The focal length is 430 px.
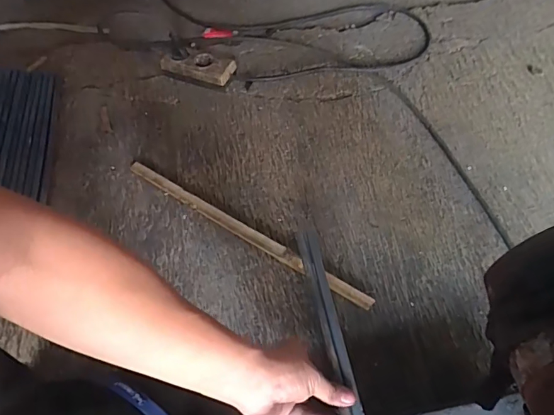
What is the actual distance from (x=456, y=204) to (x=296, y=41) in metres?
0.478

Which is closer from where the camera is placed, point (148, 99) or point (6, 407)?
point (6, 407)

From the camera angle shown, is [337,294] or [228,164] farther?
[228,164]

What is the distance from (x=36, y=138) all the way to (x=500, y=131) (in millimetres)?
818

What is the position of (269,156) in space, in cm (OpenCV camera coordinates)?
(-1.3, -8.7, 74.0)

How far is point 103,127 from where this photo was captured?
0.780 metres

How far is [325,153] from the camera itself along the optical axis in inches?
28.97

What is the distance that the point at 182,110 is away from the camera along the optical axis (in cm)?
81.3

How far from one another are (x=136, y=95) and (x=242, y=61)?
220 mm

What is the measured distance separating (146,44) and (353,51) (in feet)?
1.453

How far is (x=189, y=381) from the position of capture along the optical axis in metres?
0.364

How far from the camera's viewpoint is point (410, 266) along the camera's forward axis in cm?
62.1

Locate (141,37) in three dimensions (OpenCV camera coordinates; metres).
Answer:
(-0.293, -0.369, 0.941)

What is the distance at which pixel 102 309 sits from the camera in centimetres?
30.1

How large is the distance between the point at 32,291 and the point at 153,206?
412 mm

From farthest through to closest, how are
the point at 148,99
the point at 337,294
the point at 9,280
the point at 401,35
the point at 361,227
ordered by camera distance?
the point at 401,35, the point at 148,99, the point at 361,227, the point at 337,294, the point at 9,280

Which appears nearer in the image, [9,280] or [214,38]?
[9,280]

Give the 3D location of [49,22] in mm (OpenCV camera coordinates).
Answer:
(-523, -424, 997)

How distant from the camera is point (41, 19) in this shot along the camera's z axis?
1015mm

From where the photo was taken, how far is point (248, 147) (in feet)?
2.464

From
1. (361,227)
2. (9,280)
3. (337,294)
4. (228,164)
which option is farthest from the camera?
(228,164)

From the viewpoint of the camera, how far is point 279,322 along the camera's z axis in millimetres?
577

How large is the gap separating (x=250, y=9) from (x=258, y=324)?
0.744 metres
